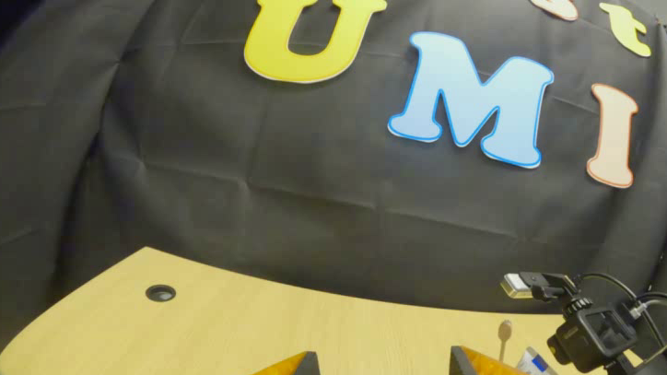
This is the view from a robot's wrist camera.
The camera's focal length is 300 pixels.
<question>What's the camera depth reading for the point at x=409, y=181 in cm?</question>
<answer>71.7 cm</answer>
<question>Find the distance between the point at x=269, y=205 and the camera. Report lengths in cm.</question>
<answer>75.4 cm</answer>
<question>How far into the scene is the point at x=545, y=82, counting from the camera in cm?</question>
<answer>64.4 cm</answer>
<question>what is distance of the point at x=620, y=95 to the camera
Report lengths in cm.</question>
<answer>58.3 cm</answer>
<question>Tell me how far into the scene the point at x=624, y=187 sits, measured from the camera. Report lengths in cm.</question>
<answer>59.9 cm</answer>
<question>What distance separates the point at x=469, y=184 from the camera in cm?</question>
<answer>69.2 cm</answer>
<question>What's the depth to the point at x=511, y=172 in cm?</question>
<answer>67.2 cm</answer>
